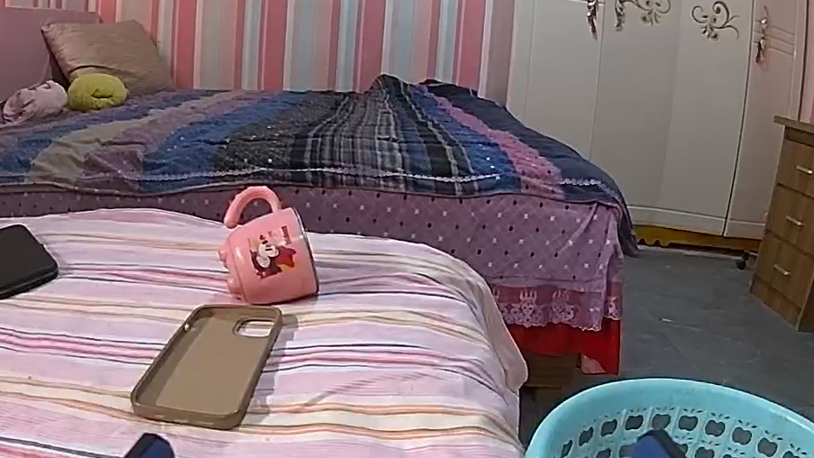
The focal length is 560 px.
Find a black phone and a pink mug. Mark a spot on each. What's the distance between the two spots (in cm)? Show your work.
Black phone: at (10, 260), depth ≈ 47.6 cm
Pink mug: at (265, 255), depth ≈ 44.2 cm
Offset in the image plane ≈ 29.7 cm
Depth offset = 47.6 - 44.2 = 3.4 cm
Straight-line distance = sqrt(offset in the image plane^2 + depth offset^2) = sqrt(29.7^2 + 3.4^2) = 29.9 cm
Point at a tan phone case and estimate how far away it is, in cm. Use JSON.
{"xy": [205, 373], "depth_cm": 35.8}
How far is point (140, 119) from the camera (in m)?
1.47
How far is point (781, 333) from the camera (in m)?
1.62
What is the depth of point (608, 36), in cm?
215.4
